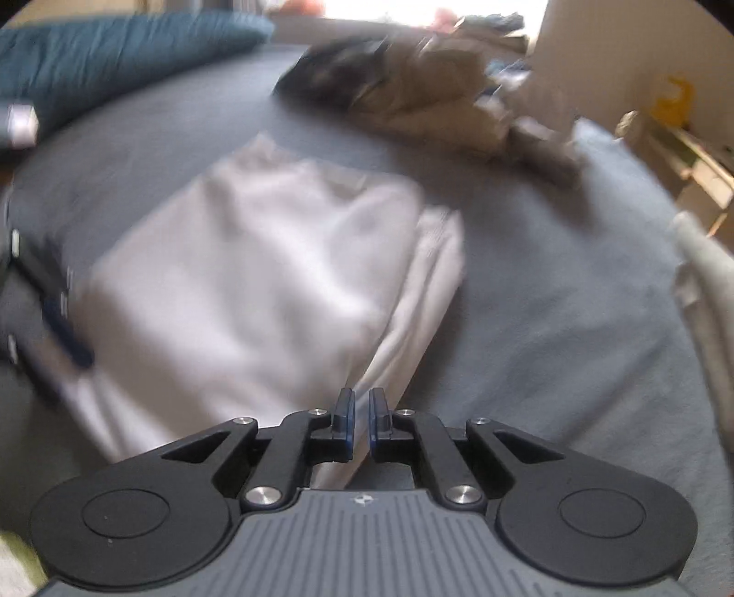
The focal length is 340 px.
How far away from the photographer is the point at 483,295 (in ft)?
0.86

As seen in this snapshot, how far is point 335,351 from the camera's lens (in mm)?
176

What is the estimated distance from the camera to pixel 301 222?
26.1 cm

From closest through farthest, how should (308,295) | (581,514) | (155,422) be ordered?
(581,514), (155,422), (308,295)

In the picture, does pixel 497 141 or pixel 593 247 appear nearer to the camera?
pixel 593 247

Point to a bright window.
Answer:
[380,9]

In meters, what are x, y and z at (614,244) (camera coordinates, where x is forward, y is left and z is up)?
(0.339, -0.310, 0.095)

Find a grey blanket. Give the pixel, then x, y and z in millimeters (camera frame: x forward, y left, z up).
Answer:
(527,285), at (275, -141, 31)

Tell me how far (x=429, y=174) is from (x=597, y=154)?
53.3cm

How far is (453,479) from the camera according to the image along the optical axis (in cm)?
6.3

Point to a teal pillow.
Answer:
(106, 60)

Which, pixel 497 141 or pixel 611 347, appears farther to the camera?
pixel 497 141

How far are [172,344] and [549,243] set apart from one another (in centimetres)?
34.9

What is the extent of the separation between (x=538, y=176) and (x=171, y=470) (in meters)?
0.52

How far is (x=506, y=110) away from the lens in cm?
43.2

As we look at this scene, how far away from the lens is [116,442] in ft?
0.51

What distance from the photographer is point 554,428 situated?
197mm

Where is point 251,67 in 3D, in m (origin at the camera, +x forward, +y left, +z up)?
(0.728, 0.314, 0.701)

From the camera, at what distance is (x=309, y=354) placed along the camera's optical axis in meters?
0.18

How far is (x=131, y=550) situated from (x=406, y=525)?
0.05 meters
